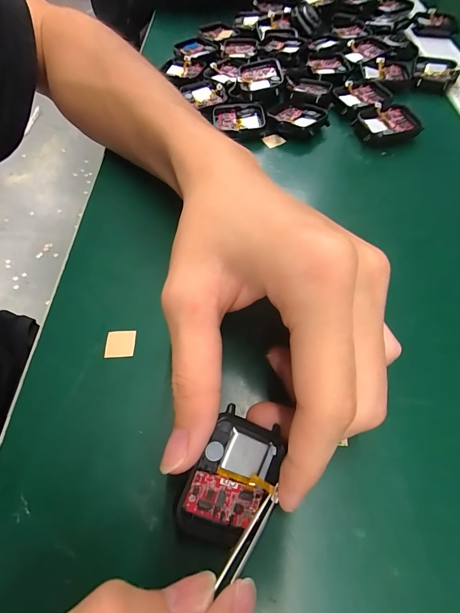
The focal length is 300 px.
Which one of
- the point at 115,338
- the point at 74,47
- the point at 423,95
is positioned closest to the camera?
the point at 115,338

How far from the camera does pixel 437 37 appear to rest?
0.35m

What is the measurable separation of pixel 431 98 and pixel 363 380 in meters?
0.31

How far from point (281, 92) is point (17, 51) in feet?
0.66

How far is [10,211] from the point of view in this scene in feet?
4.23

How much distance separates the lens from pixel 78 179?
1.40 meters

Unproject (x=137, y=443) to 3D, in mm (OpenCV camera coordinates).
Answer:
(-43, 64, 134)

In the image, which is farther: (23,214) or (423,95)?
(23,214)

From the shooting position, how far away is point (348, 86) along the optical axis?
0.910 feet

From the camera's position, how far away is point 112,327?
166mm

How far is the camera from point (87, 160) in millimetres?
1471

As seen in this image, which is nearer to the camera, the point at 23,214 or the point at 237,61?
the point at 237,61

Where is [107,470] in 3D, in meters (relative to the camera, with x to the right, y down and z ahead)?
(-0.055, 0.073, 0.130)

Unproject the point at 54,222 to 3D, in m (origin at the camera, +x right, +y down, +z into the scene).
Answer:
(-0.745, -0.348, 1.269)

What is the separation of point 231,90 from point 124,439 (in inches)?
11.51

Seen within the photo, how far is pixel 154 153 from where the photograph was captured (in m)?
0.18

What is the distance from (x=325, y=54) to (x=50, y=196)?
138.7 cm

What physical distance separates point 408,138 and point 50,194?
4.923 ft

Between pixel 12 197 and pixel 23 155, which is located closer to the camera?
pixel 12 197

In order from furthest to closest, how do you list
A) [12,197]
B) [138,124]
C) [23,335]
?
1. [12,197]
2. [23,335]
3. [138,124]

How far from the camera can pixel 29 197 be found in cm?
136.2

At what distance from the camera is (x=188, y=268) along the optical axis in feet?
0.40

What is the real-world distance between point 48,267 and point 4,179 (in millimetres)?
609
